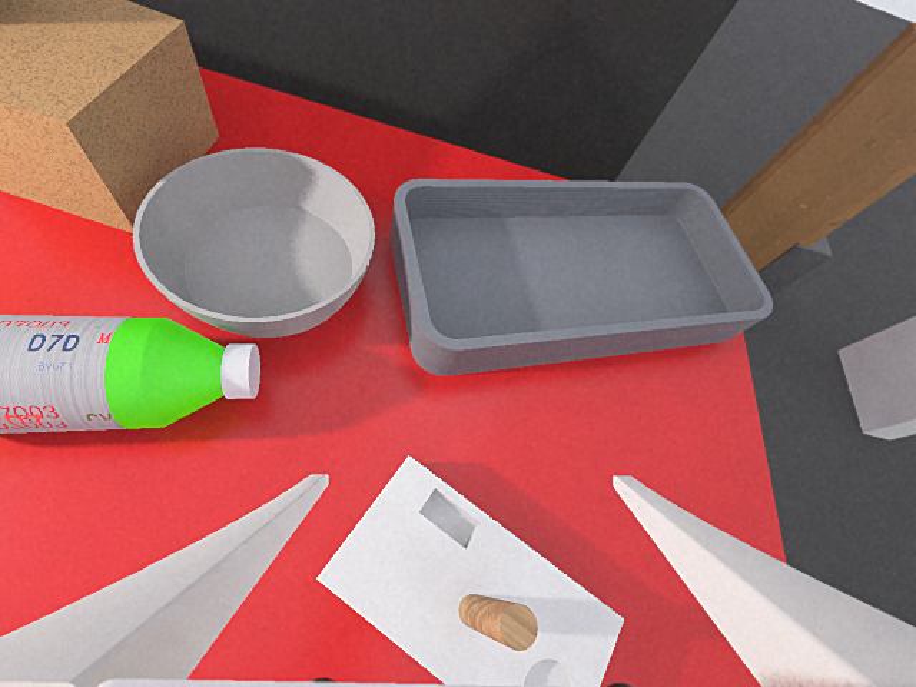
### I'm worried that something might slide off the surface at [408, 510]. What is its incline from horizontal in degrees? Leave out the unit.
0

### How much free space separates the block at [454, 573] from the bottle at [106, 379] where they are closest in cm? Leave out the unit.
9

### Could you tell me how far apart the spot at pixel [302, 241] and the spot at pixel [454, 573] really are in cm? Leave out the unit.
24

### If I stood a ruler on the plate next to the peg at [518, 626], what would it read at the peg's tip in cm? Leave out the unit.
7

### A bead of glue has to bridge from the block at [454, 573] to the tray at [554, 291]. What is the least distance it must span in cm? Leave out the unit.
6

